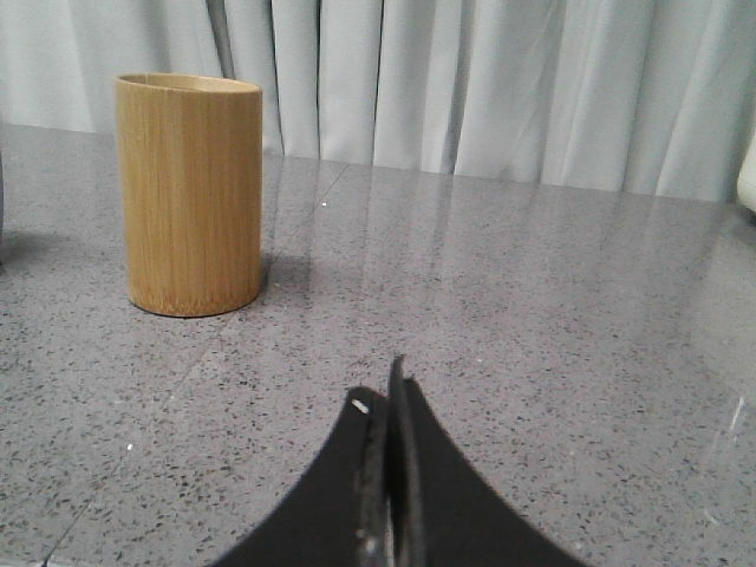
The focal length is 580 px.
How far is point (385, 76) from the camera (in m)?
0.723
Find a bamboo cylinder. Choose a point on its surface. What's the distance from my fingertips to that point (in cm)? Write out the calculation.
Where the fingertips would meet: pixel (389, 429), depth ≈ 11.7 cm
Bamboo cylinder: pixel (190, 130), depth ≈ 30.4 cm
Ahead = object depth - fingertip depth = 30.4 - 11.7 = 18.7 cm
Right of the fingertips ≈ -9.8 cm
Down from the fingertips ≈ -10.4 cm
Distance = √(ahead² + right² + down²) = √(18.7² + (-9.8)² + (-10.4)²) = 23.5 cm
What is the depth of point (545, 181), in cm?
75.7
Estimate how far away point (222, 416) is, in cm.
26.4
